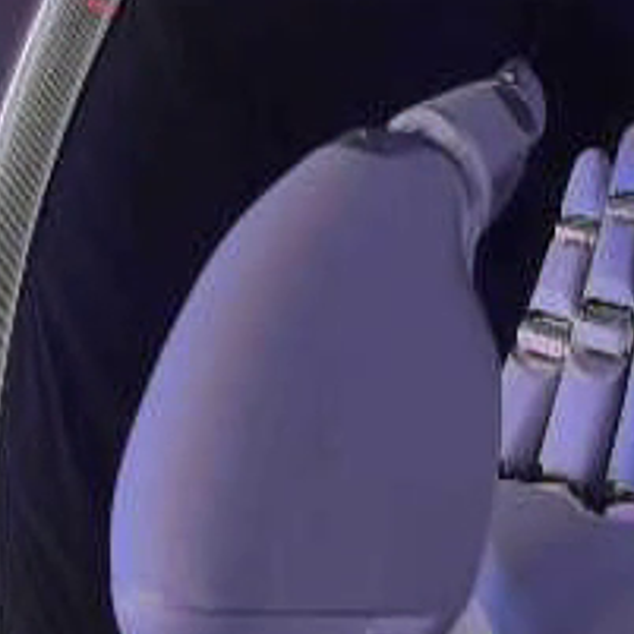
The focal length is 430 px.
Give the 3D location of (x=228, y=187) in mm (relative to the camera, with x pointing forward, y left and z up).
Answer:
(766, 163, 180)

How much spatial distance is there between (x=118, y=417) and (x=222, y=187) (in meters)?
0.436

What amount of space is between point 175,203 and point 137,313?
189 mm

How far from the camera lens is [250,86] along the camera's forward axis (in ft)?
2.477

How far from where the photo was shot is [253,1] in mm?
792

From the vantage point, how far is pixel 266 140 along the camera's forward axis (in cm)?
73.8

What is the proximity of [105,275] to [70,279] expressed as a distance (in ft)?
0.471

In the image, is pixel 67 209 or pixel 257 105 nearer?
pixel 257 105

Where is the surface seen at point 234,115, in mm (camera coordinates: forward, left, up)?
(763, 161, 288)

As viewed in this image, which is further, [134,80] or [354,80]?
[134,80]

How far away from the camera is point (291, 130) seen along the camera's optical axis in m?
0.717

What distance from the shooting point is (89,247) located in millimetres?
926

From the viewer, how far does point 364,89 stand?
2.133ft

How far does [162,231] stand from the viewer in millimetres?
814

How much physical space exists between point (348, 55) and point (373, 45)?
46 mm

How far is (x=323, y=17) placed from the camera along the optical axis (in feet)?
2.293

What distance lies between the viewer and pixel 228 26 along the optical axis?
813mm

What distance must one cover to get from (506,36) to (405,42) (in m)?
0.165

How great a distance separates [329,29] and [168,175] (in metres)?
0.383

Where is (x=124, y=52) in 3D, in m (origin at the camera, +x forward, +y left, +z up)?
(0.993, 0.526, 0.507)
